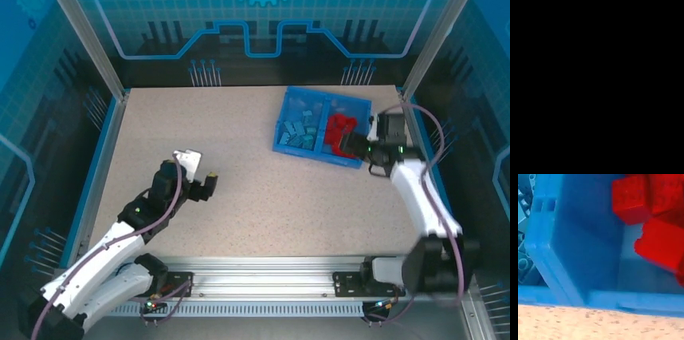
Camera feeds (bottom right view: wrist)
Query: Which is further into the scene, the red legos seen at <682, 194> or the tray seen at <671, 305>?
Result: red legos
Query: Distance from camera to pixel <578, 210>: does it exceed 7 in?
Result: Yes
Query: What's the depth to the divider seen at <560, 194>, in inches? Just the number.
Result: 8.4
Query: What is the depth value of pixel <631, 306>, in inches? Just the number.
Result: 9.1
